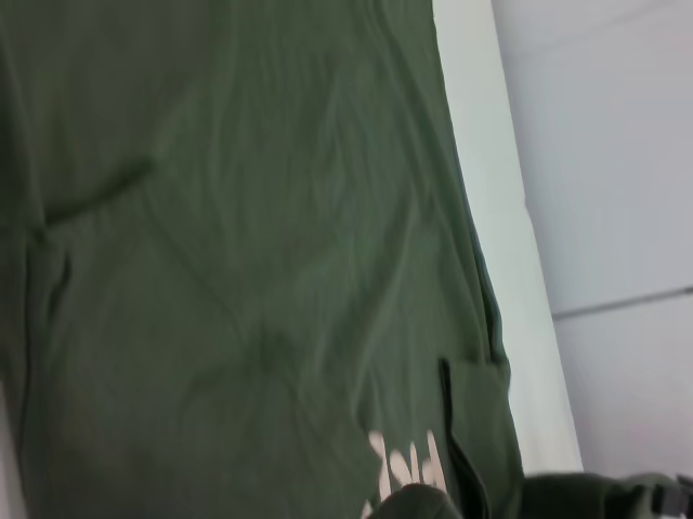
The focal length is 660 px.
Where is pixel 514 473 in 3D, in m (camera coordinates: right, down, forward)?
(0.121, 0.144, 0.458)

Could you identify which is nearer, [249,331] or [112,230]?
[112,230]

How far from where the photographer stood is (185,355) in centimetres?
22.8

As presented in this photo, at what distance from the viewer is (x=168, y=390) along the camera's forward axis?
0.216m

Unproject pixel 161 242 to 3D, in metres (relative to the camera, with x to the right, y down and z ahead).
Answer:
(-0.062, -0.007, 0.231)

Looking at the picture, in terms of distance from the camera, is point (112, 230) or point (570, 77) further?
point (570, 77)

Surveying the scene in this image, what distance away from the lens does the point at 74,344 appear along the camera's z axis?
0.620 feet

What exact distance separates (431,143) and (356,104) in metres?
0.125

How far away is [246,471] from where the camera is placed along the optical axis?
0.243 meters

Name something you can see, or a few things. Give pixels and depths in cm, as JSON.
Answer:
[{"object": "shirt", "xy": [237, 271], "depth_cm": 26.8}]

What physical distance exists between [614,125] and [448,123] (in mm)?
408

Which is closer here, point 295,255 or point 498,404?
point 295,255

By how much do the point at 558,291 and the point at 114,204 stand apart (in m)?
0.756

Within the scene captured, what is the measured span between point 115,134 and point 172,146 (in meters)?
0.031

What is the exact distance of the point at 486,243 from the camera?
2.112 feet

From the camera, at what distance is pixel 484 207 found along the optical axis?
674mm

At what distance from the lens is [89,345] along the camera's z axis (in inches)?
7.59

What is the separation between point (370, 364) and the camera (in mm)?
354
